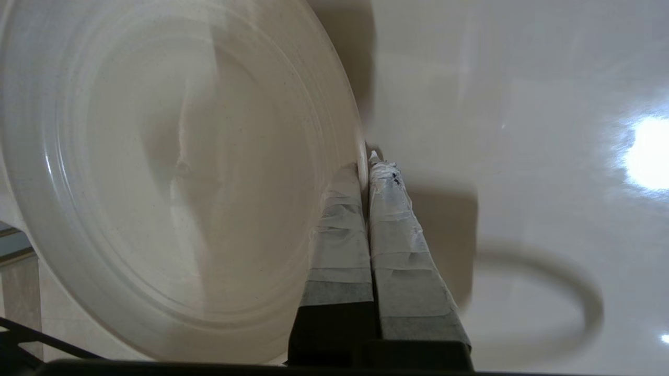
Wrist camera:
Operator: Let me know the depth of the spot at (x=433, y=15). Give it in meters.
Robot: Looks like 0.123 meters.
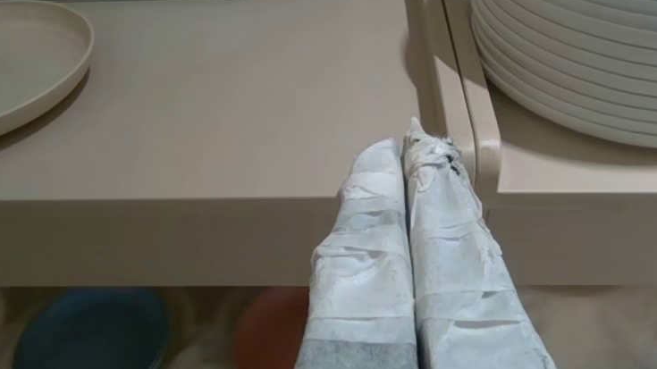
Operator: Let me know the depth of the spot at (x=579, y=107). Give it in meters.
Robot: Looks like 0.326 meters.
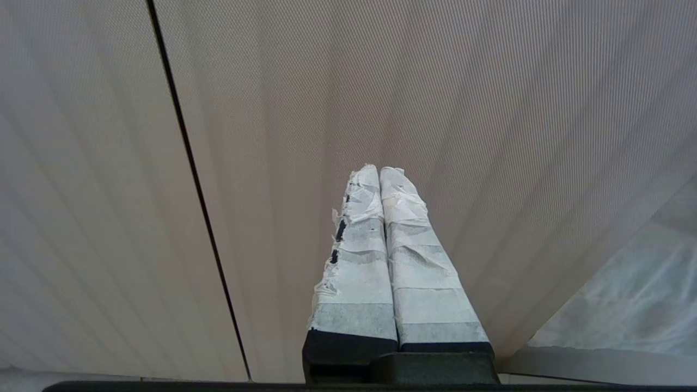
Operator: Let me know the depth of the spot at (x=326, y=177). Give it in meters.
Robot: Looks like 0.293 meters.
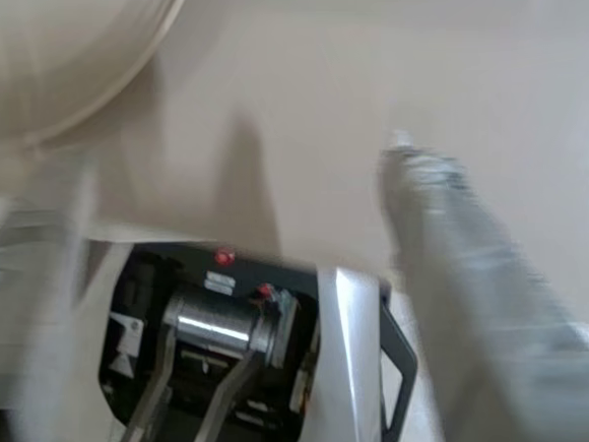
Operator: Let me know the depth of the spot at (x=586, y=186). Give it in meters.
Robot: Looks like 0.230 meters.
